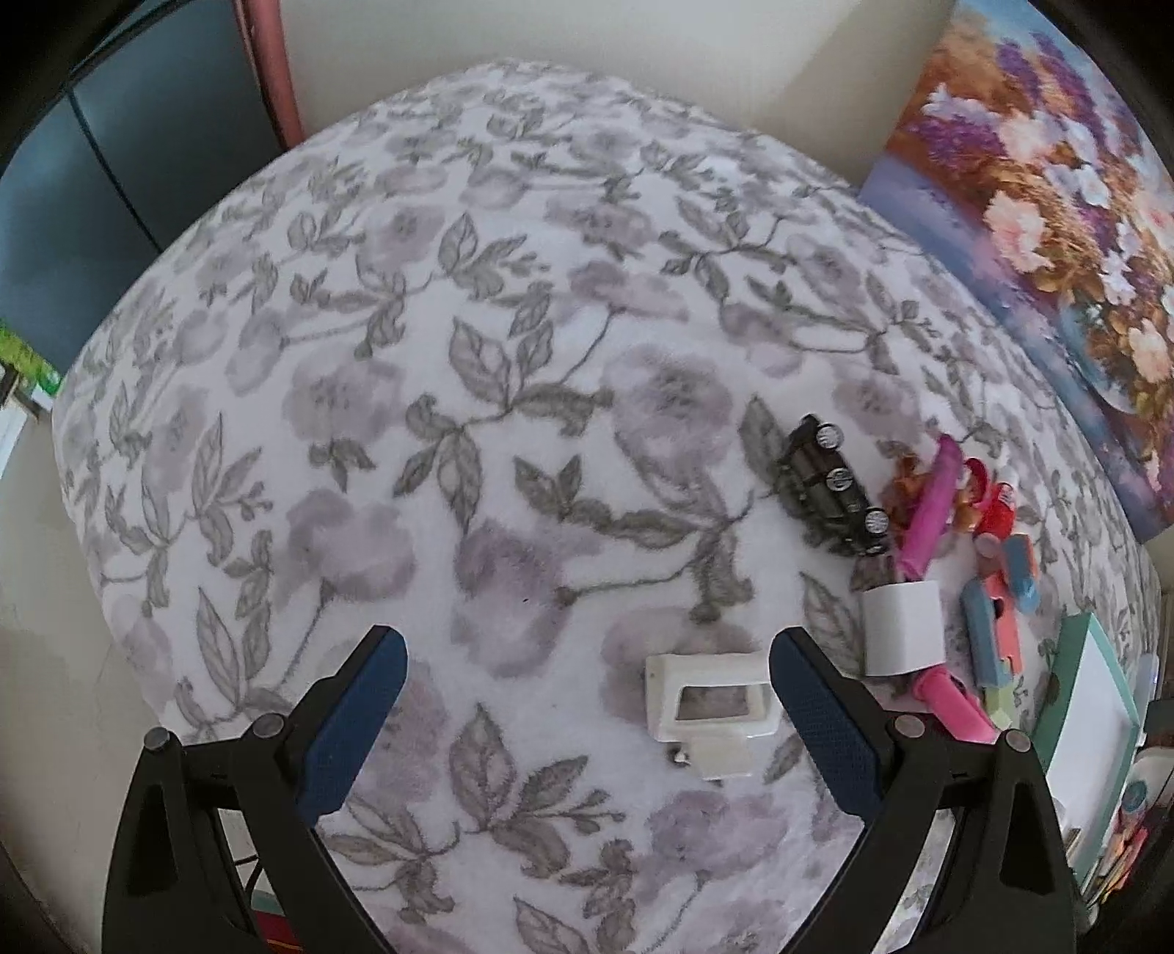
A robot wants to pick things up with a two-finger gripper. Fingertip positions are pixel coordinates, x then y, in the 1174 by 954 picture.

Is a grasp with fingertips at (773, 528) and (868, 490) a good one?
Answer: Yes

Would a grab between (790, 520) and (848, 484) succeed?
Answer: Yes

